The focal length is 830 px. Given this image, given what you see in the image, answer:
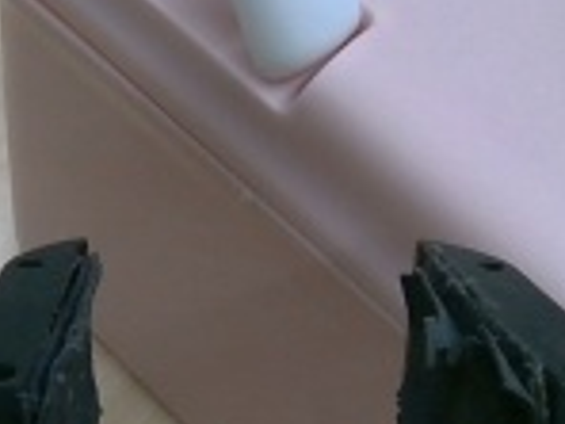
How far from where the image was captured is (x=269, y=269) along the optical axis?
0.508 ft

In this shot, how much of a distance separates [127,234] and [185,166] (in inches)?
1.56

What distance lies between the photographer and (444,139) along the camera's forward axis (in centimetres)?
12.9

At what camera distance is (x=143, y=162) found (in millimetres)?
161

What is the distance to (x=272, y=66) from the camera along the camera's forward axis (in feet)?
0.426

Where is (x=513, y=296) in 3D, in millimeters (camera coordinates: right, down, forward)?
(24, 9, 91)

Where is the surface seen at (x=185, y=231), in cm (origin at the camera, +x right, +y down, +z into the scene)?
(-2.0, 0.4, 16.8)

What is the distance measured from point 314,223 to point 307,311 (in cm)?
2.4

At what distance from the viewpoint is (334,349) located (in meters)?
0.157

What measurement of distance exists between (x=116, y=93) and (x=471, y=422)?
3.59 inches

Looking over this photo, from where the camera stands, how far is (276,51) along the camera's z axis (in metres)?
0.128

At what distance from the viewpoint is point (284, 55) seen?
0.129 m

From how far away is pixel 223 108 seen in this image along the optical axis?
5.38 inches

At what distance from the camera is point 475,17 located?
143 millimetres

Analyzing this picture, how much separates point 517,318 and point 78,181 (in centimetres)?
12.3

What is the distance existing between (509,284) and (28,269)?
5.4cm

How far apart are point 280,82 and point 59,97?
0.057m

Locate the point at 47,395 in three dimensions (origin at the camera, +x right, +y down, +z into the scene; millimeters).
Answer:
(-21, 17, 73)
